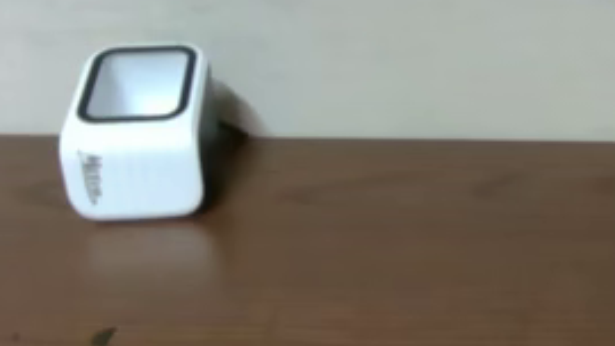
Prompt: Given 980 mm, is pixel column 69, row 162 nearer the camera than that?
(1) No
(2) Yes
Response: (2) Yes

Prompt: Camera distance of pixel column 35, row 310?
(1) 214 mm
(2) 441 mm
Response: (2) 441 mm

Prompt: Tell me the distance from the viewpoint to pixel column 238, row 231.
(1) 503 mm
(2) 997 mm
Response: (1) 503 mm

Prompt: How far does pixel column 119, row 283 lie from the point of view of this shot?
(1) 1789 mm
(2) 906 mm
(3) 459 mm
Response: (3) 459 mm

